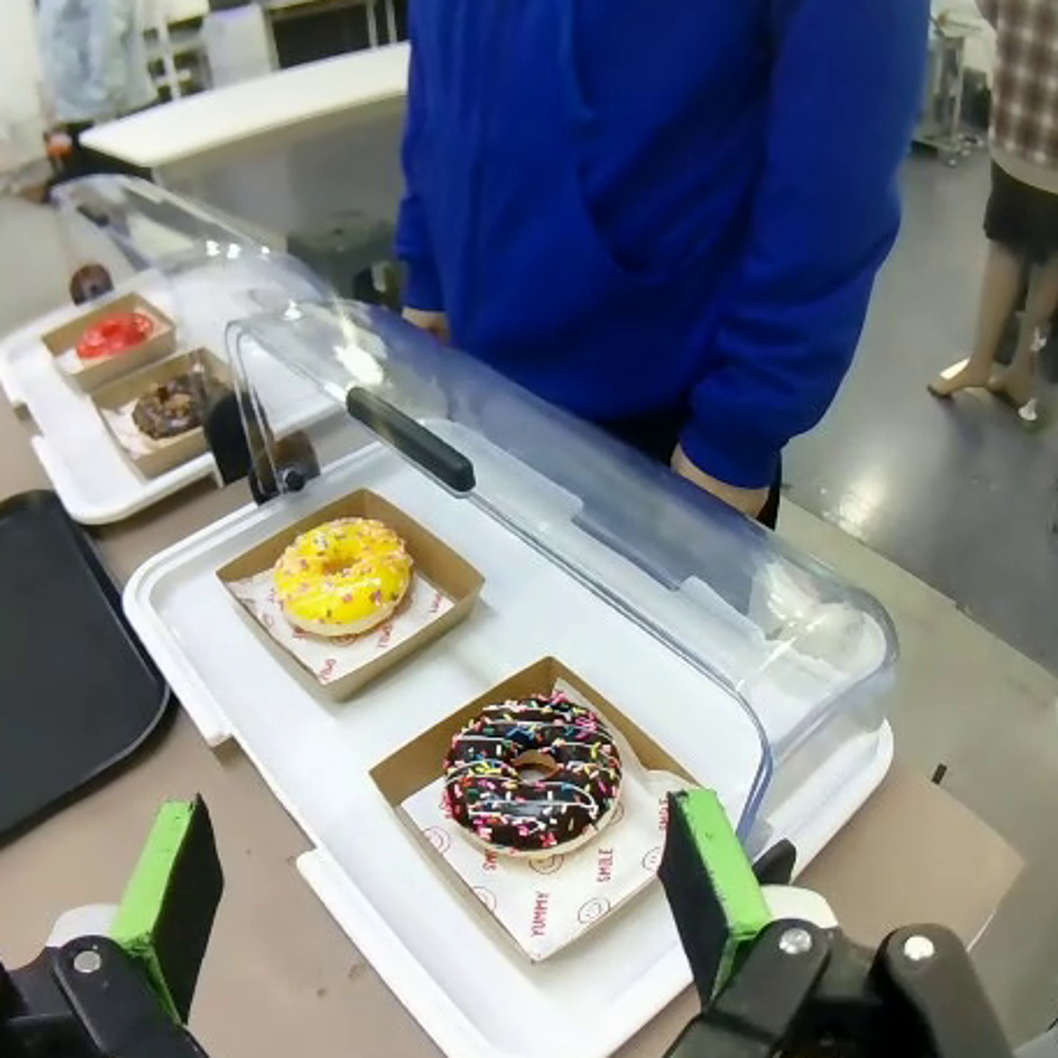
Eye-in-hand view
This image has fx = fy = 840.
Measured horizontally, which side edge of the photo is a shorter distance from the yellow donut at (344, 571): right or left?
left
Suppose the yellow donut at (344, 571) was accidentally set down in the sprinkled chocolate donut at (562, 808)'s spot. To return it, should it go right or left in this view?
left
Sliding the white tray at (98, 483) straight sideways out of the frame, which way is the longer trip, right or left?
right
